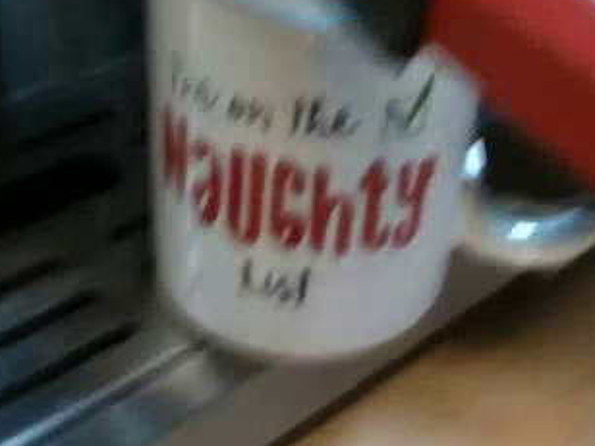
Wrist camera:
Question: Of the white mug @ (x=300, y=192) and the spot at pixel (x=342, y=6), which lies nearer to the camera?
Answer: The spot at pixel (x=342, y=6).

Question: closer to camera: the spot at pixel (x=545, y=354) or the spot at pixel (x=16, y=371)?
Answer: The spot at pixel (x=16, y=371).

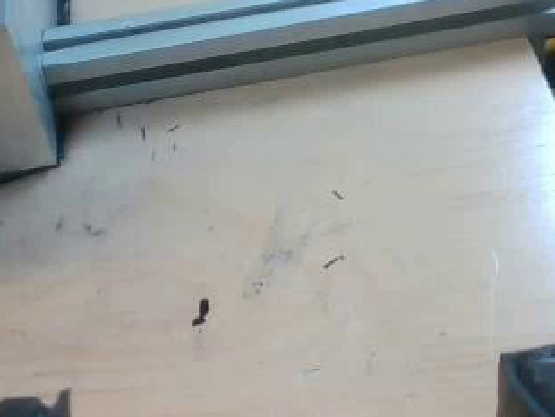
Question: closer to camera: the spot at pixel (x=249, y=267) or the spot at pixel (x=410, y=65)?
Answer: The spot at pixel (x=249, y=267).

